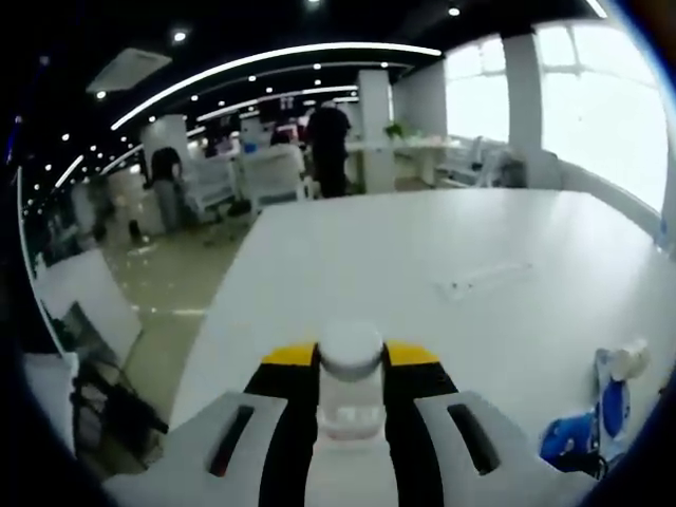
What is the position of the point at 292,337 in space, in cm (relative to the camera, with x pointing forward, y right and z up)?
(31.4, -8.3, -13.5)

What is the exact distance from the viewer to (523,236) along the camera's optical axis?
0.51 meters

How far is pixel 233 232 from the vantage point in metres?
2.79

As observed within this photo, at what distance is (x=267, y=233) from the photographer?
64.1 cm

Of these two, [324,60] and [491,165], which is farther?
[324,60]

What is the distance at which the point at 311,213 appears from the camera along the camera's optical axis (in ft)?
2.46

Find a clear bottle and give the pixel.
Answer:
(350,380)

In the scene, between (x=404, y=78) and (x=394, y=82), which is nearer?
(x=404, y=78)

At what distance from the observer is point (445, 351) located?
0.876ft

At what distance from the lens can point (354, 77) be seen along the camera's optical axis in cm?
443.4

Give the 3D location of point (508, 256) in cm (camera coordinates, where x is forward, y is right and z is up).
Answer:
(43.6, 38.6, -2.0)

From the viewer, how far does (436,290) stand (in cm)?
37.4

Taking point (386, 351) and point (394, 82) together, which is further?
point (394, 82)

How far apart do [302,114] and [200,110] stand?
11.243 feet

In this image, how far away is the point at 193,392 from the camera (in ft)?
0.70

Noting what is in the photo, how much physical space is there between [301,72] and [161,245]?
4.60 metres

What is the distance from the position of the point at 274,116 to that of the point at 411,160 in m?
2.42

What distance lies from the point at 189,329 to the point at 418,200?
1.86 meters
